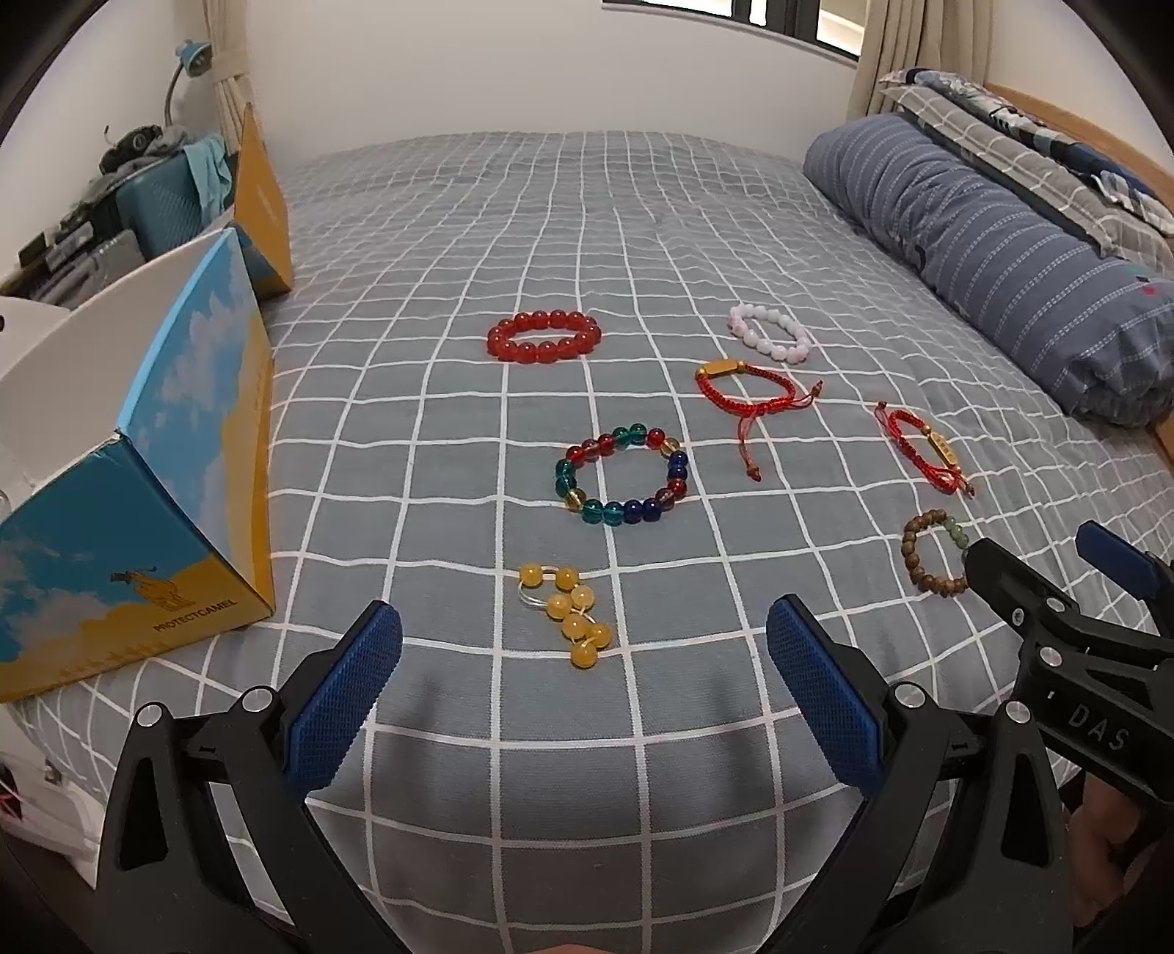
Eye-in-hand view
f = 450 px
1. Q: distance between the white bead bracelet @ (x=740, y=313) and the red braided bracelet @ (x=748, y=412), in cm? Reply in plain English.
The estimated distance from the red braided bracelet @ (x=748, y=412) to the white bead bracelet @ (x=740, y=313) is 13.8 centimetres.
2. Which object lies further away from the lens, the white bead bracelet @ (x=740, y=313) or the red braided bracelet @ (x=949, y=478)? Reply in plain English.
As for the white bead bracelet @ (x=740, y=313) and the red braided bracelet @ (x=949, y=478), the farther away is the white bead bracelet.
